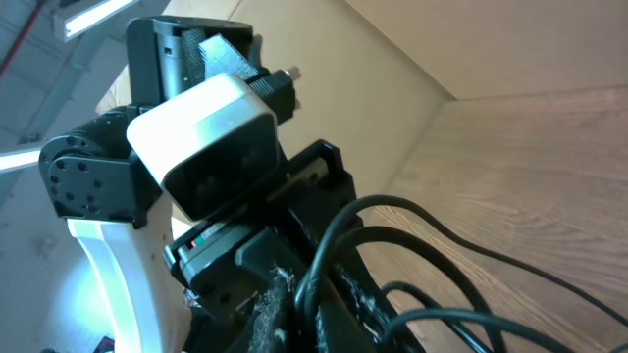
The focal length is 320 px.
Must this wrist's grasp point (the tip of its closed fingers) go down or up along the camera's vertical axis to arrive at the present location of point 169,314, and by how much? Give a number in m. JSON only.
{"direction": "down", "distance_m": 0.092}

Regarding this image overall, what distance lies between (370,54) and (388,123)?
0.213m

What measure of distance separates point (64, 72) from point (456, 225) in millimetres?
3988

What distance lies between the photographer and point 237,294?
0.491 ft

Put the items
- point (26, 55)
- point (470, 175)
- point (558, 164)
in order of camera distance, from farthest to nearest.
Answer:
point (26, 55), point (470, 175), point (558, 164)

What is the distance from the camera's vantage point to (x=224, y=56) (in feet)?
0.550

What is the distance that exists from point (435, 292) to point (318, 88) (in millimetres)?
624

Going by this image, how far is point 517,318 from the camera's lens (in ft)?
1.507

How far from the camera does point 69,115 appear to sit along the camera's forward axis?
3307 mm

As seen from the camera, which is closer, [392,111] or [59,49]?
[392,111]

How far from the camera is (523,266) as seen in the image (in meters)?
0.477

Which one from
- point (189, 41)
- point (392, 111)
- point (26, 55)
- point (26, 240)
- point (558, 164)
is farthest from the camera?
point (26, 240)

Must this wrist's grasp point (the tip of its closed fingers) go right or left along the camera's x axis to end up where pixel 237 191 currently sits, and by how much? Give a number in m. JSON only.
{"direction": "left", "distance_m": 0.032}

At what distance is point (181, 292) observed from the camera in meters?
0.304

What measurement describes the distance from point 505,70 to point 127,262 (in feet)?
2.495

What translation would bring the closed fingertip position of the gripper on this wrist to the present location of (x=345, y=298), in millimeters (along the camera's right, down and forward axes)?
(14, 16, 35)

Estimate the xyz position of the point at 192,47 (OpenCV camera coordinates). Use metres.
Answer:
(-0.063, -0.068, 0.170)

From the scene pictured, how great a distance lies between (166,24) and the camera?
16.9cm

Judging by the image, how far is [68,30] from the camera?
255.8 cm

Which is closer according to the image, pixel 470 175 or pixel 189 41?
pixel 189 41

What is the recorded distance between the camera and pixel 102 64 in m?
3.263

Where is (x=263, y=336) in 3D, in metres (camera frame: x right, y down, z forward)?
(-0.009, 0.031, 0.061)

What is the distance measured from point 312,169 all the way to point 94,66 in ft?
13.050

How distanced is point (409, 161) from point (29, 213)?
4.045m

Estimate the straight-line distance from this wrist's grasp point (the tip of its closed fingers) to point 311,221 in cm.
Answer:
5.6

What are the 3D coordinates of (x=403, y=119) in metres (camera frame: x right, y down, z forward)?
(0.291, -0.176, 1.004)

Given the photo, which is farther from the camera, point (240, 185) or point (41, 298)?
point (41, 298)
